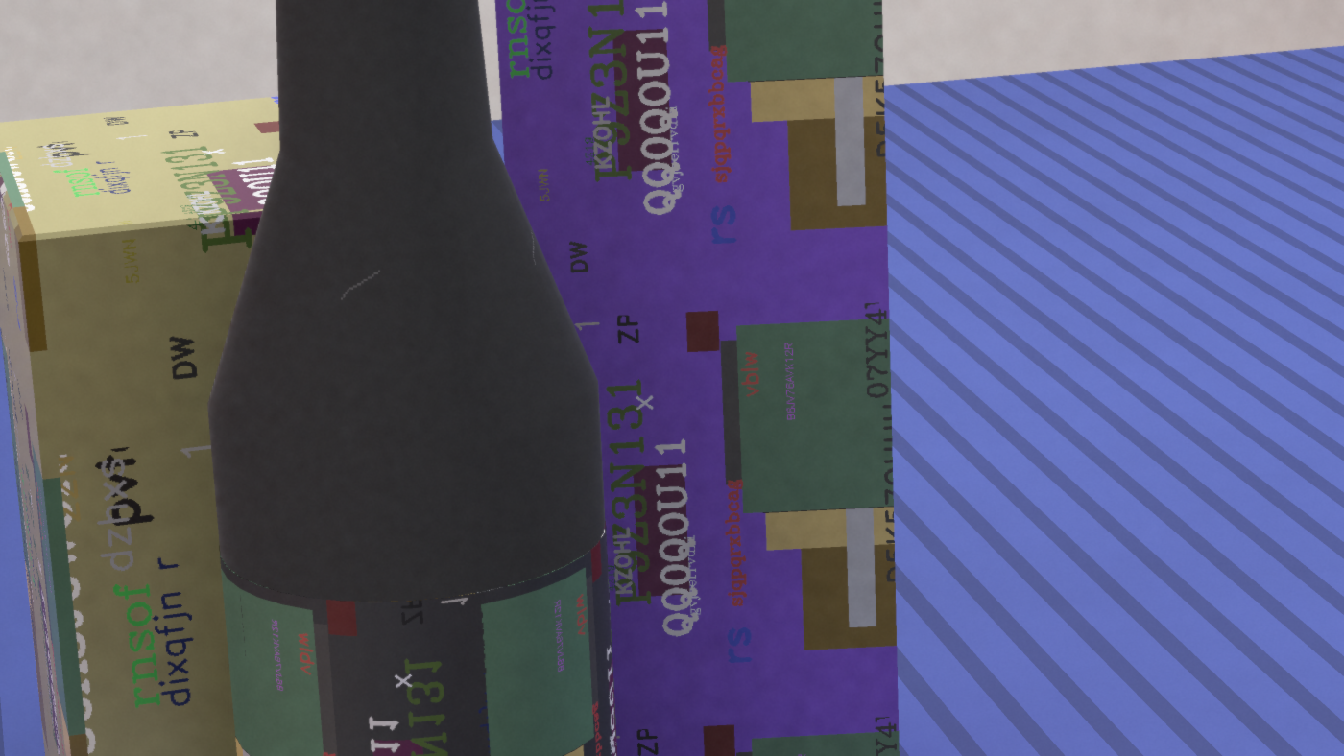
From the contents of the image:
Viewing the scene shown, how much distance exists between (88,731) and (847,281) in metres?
0.146

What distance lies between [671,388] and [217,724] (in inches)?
3.73

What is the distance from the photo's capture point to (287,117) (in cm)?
47.6

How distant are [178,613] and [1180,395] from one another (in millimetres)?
469

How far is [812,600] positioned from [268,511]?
114mm

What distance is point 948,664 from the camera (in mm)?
749

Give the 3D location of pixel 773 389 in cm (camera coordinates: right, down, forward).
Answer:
(1.7, 0.2, 54.2)

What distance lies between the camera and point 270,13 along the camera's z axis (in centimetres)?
296.5

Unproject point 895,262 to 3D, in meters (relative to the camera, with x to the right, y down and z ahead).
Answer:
(0.076, -0.039, 1.100)

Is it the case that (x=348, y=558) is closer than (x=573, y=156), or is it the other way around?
(x=348, y=558)

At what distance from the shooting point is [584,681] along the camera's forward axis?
0.495m

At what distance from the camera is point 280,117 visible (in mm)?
480

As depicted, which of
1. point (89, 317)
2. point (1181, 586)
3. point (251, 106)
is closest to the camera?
point (89, 317)

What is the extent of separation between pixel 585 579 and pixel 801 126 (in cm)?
8.8

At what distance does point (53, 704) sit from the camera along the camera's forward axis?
1.886 ft

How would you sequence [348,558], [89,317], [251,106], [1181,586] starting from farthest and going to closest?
[1181,586] > [251,106] > [89,317] > [348,558]

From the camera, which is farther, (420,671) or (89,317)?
(89,317)

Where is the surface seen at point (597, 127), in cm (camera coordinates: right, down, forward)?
(-1.2, -4.1, 52.8)

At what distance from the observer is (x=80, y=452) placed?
52.2 cm

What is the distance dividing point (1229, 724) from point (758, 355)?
215 millimetres

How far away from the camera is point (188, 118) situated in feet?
1.943

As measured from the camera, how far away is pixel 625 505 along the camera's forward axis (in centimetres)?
54.7
